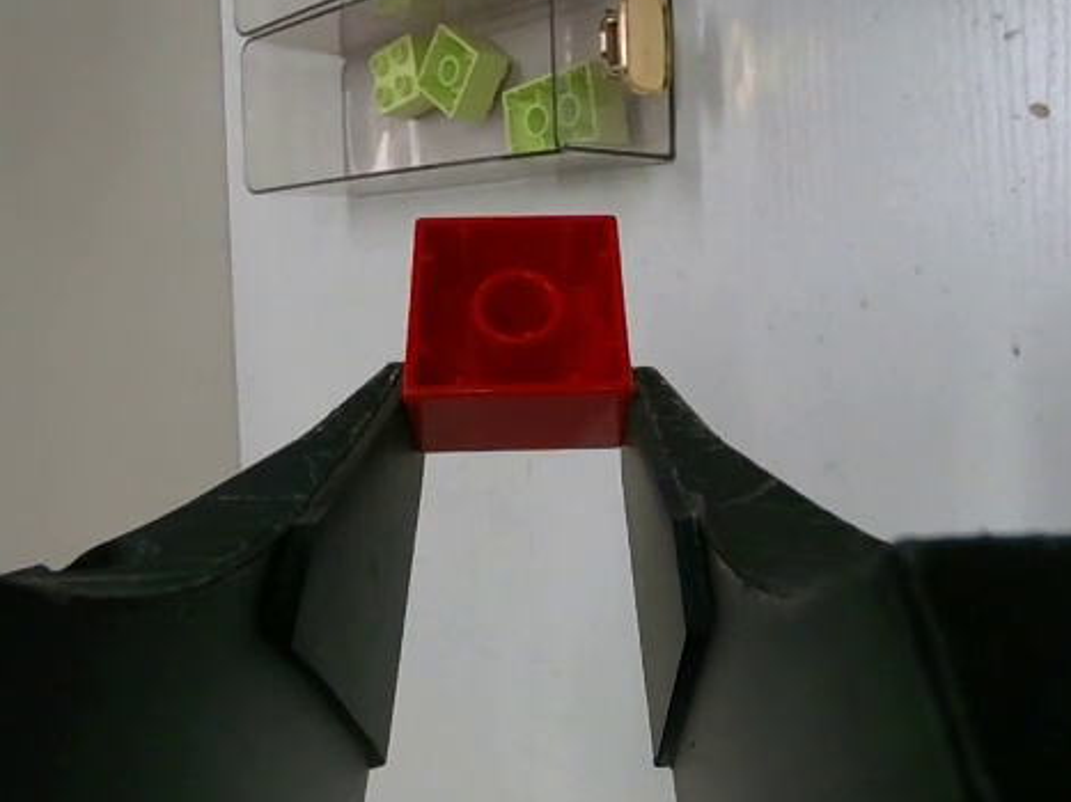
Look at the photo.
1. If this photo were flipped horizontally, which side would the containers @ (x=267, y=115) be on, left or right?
right
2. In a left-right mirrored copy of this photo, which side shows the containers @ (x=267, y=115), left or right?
right
